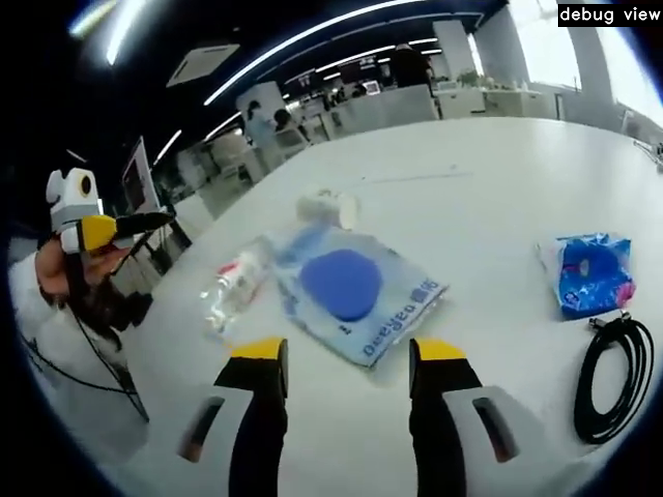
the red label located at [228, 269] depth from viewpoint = 25.4 centimeters.
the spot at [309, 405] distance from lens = 14.6 centimeters.
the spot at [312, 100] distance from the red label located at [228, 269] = 358.6 centimeters.
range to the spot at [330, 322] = 20.5 centimeters.
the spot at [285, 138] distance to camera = 258.9 centimeters.
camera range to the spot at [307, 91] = 288.7 centimeters.
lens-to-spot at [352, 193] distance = 43.5 centimeters.
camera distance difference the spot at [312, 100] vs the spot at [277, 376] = 291.3 centimeters.
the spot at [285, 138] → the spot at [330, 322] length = 288.4 centimeters.
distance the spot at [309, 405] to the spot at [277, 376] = 11.6 centimeters.
